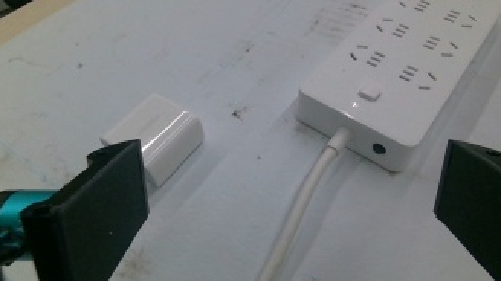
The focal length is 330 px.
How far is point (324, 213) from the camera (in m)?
0.20
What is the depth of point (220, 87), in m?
0.27
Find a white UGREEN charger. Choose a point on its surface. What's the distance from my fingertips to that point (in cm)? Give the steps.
Where the fingertips would meet: at (289, 173), depth: about 11.4 cm
White UGREEN charger: at (159, 124), depth: about 21.6 cm
Forward = object depth - fingertip depth = 21.6 - 11.4 = 10.2 cm
Right of the fingertips: about -7.6 cm
Down from the fingertips: about -2.5 cm
Total distance = sqrt(forward^2 + right^2 + down^2) = sqrt(10.2^2 + (-7.6)^2 + (-2.5)^2) = 13.0 cm
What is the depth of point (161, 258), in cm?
19.3
